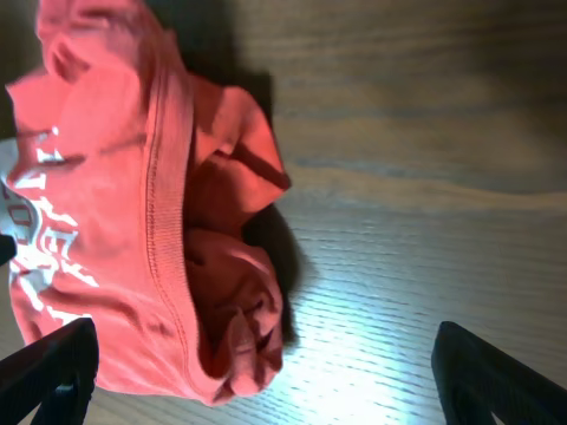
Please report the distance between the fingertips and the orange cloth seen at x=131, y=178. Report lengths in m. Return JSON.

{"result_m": 0.116}

